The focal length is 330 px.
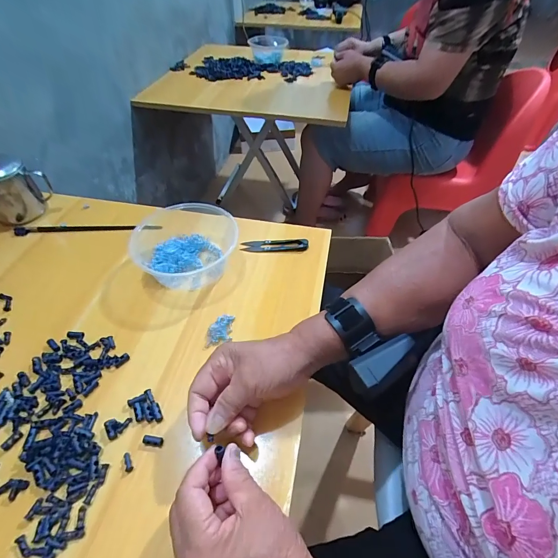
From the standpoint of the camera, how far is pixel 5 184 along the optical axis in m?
0.488

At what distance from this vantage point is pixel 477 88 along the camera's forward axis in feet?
2.779

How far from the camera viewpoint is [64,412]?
338 mm

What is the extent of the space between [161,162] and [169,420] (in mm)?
929

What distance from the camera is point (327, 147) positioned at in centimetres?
99.3

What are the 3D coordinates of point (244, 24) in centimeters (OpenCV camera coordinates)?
(-14.8, -108.2, 139.0)

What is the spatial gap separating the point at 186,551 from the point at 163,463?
10.7 cm

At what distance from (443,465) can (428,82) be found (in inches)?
34.23

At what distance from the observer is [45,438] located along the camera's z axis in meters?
0.317

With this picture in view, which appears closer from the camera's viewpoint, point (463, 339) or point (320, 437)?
point (463, 339)

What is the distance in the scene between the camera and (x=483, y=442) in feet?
0.676

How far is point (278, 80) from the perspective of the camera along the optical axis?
3.345 feet

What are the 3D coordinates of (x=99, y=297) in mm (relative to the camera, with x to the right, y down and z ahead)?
(-236, 24, 428)

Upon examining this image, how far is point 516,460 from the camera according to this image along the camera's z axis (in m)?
0.190

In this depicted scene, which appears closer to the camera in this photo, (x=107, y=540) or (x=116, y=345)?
(x=107, y=540)

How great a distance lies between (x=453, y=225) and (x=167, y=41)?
1051 mm

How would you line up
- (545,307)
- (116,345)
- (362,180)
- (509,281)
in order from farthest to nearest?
(362,180)
(116,345)
(509,281)
(545,307)

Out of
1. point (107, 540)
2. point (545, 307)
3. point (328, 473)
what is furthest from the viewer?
point (328, 473)

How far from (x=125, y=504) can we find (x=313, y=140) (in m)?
0.946

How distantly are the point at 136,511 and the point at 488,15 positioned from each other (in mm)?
1051

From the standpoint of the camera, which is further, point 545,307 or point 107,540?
point 107,540

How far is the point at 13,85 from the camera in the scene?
52.6cm

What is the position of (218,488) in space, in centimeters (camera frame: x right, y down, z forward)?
(-5.2, 18.0, 27.9)
